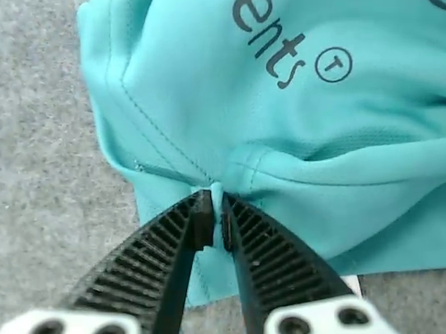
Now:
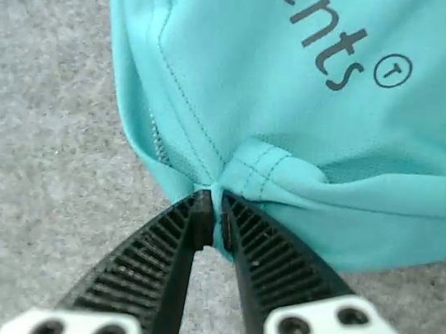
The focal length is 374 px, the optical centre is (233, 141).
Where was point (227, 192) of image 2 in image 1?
moved
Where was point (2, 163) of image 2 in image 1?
out of view
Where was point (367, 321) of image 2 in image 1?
on the gripper
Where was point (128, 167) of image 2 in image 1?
[75, 225]
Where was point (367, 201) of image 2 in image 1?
hidden
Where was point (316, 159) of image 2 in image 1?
hidden
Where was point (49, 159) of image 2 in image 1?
out of view
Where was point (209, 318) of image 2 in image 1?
out of view
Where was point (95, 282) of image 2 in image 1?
on the gripper
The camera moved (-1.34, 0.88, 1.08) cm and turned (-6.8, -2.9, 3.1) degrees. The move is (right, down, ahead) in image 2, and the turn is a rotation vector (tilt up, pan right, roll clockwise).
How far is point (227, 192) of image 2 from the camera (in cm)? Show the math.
In image 1: it moved, so can't triangulate
Depth: about 13.0 cm
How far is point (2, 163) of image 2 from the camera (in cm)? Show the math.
In image 1: out of view, so can't triangulate
Depth: about 16.3 cm
